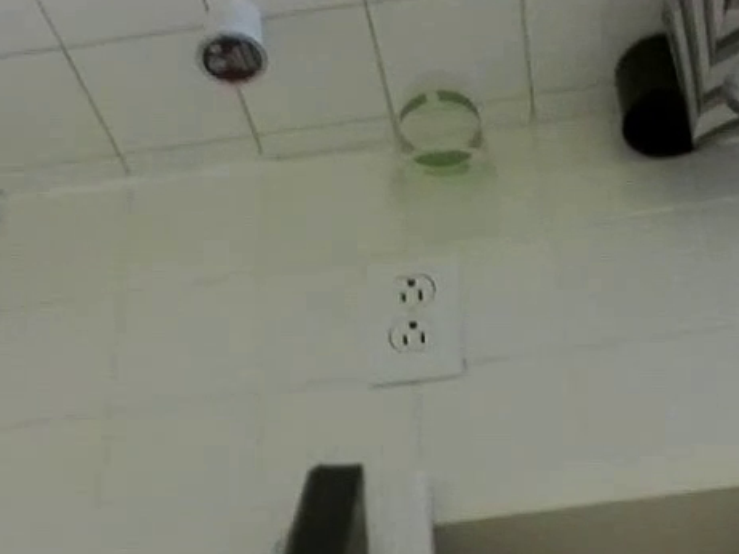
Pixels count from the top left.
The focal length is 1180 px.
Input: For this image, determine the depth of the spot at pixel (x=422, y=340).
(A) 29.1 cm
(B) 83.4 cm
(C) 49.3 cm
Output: B
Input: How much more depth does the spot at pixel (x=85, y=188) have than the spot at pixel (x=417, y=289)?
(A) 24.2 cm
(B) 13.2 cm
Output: B
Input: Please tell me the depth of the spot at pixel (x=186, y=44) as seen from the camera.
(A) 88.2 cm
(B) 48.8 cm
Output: A
